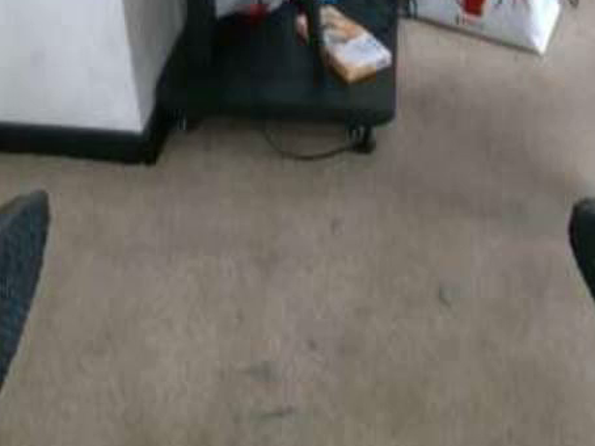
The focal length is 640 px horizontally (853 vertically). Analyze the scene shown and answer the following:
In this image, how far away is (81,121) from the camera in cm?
104.8

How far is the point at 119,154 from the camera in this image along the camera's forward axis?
1.063 metres

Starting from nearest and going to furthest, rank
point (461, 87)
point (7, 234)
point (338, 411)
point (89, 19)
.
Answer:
point (7, 234) < point (338, 411) < point (89, 19) < point (461, 87)

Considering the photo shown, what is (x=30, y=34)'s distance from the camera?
97.6 centimetres

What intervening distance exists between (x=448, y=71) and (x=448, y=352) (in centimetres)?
54.8

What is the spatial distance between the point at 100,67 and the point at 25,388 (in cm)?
40.0

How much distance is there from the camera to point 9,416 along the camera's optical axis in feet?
2.497

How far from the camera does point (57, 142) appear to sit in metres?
1.068

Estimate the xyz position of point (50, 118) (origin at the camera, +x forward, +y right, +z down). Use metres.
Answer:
(1.053, -0.425, -0.133)

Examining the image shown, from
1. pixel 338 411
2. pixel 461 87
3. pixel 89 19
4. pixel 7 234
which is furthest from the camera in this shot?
pixel 461 87

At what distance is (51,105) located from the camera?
1.040m

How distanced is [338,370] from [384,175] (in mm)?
320

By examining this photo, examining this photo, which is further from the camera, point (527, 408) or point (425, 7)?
point (425, 7)

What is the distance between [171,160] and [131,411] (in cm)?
39.3

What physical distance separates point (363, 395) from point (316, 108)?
1.309 ft

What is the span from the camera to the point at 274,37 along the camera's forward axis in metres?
1.177

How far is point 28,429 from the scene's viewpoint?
75.2 cm

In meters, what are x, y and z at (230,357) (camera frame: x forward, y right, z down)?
(0.819, -0.089, 0.129)

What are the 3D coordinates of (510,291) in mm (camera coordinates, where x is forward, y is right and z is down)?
(890, 286, 70)

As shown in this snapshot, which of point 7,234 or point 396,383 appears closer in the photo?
point 7,234

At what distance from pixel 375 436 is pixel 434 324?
161 mm

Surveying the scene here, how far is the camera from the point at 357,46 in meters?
1.109

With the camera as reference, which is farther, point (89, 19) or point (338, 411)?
point (89, 19)
